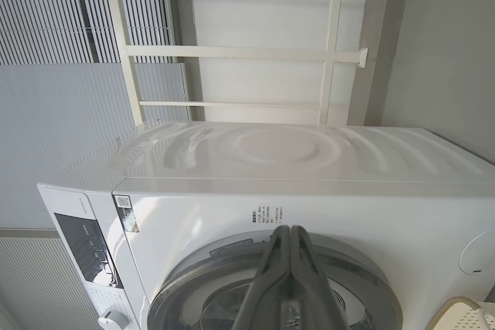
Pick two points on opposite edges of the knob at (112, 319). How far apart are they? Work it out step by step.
Real size ≈ 4.4 cm
Edge pixels: (103, 312), (123, 329)
Size in the image = sqrt((123 - 103)^2 + (329 - 312)^2) = 26 px
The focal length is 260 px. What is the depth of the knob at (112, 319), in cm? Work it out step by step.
Depth = focal length * real size / size in the image = 260 * 4.4 / 26 = 44.0 cm
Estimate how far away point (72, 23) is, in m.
0.884
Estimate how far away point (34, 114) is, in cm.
101.0
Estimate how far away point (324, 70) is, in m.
1.005
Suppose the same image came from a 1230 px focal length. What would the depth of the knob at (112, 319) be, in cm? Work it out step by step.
Depth = focal length * real size / size in the image = 1230 * 4.4 / 26 = 208.2 cm
